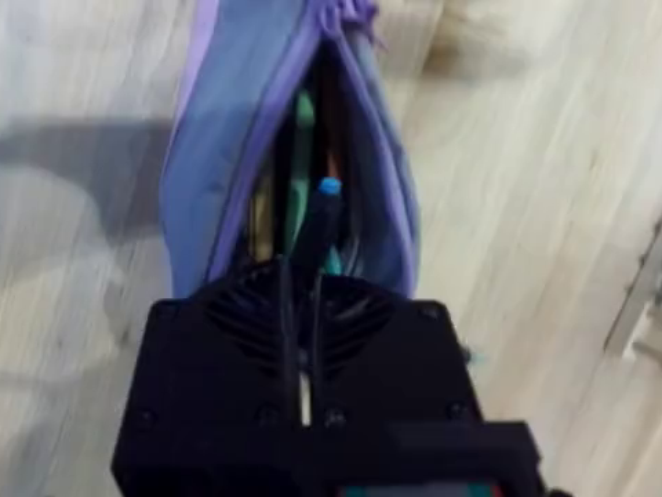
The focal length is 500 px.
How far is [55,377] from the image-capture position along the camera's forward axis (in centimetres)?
27.3

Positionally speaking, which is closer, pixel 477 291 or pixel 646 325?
pixel 477 291

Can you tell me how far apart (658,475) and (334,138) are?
0.448 metres

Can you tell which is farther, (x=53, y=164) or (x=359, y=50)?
(x=53, y=164)

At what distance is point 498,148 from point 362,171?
0.148 meters

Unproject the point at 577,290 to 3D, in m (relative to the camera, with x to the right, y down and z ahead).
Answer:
(0.179, 0.031, 0.383)

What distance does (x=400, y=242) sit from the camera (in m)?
0.223

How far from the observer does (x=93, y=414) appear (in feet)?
0.932

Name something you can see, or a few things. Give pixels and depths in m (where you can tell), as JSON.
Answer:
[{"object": "dark pen", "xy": [324, 221]}, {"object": "bag", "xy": [222, 153], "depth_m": 0.205}]

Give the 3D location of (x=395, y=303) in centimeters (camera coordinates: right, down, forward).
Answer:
(2.0, 1.7, 16.1)

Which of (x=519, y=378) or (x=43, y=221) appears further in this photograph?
(x=519, y=378)

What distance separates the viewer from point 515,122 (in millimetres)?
332

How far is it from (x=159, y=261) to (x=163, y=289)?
1.6 cm

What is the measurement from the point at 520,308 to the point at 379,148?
0.693 ft

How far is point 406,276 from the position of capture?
0.733 feet

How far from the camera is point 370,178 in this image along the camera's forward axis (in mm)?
222

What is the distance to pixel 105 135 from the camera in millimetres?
253

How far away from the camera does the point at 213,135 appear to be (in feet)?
0.684
